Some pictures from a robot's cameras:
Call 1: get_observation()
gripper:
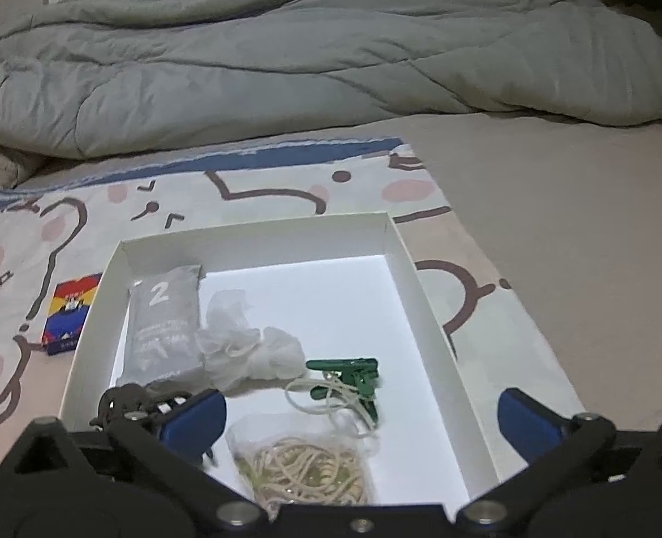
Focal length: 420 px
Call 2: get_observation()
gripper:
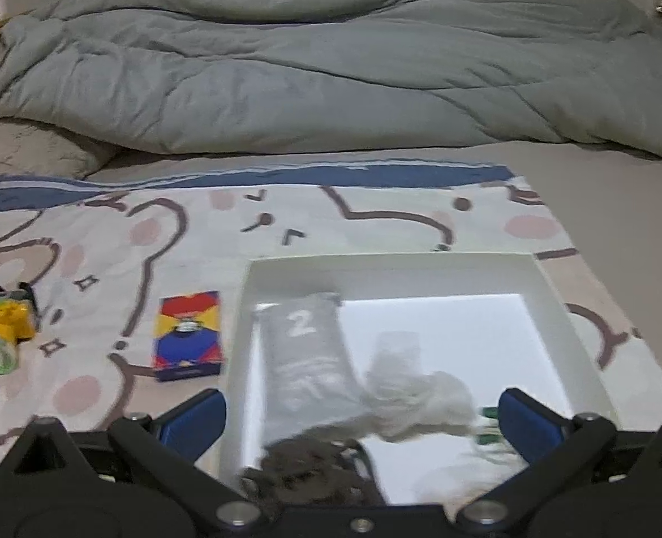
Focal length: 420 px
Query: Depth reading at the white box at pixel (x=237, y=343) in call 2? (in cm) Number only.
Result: 31.4
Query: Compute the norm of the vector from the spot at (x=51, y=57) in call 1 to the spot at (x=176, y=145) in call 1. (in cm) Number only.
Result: 38.6
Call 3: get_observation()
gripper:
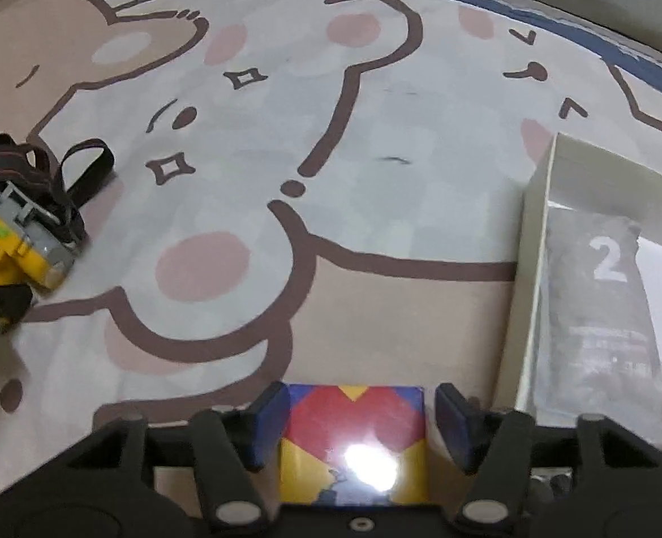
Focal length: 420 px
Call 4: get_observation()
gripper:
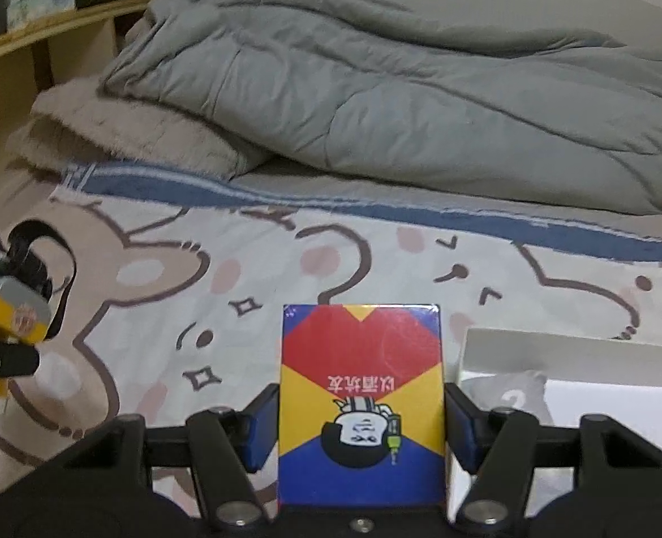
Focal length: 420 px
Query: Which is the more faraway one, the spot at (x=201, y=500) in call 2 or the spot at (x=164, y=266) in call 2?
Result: spot at (x=164, y=266) in call 2
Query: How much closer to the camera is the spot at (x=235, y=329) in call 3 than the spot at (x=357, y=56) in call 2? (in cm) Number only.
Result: 47.2
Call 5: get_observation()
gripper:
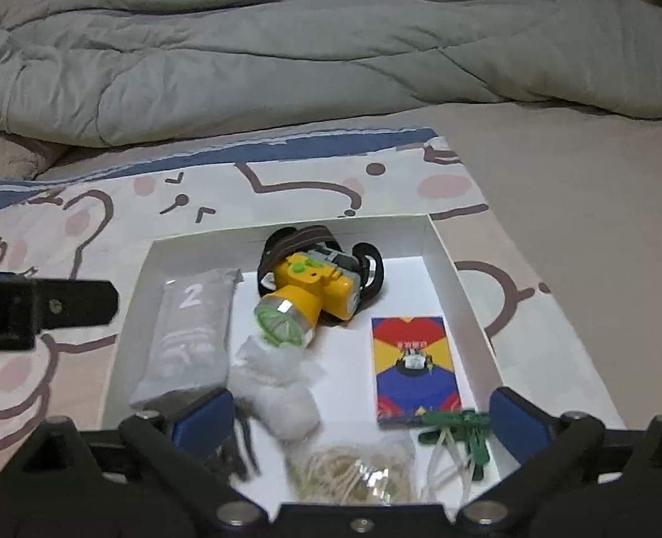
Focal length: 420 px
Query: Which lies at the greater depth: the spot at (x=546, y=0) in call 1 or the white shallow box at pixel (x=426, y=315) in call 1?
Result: spot at (x=546, y=0) in call 1
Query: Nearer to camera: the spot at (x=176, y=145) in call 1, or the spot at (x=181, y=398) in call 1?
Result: spot at (x=181, y=398) in call 1
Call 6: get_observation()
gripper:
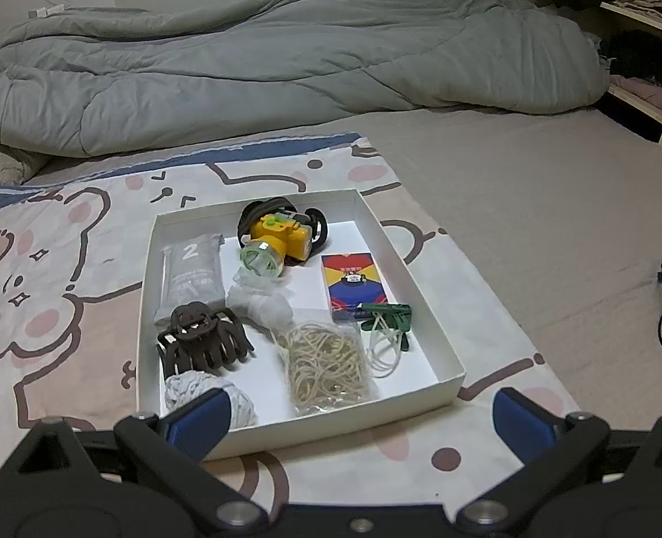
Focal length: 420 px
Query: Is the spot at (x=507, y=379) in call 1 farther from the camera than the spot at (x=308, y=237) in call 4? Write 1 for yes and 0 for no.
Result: 0
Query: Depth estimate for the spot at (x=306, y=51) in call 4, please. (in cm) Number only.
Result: 68.7
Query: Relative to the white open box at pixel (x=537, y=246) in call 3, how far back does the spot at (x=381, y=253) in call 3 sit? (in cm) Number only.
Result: 4.6
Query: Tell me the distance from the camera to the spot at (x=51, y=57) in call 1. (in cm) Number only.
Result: 64.1
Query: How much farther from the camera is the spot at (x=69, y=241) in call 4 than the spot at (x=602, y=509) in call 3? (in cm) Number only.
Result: 45.3
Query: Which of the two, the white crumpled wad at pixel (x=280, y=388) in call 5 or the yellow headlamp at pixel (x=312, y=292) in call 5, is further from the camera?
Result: yellow headlamp
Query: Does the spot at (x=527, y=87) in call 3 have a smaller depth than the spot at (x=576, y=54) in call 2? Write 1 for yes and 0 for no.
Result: 1
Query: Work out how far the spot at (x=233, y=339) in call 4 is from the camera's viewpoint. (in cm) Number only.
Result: 38.7
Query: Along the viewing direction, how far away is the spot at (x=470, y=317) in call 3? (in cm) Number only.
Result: 19.8
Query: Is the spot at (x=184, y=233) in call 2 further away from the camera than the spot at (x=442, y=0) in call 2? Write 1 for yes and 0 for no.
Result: 0
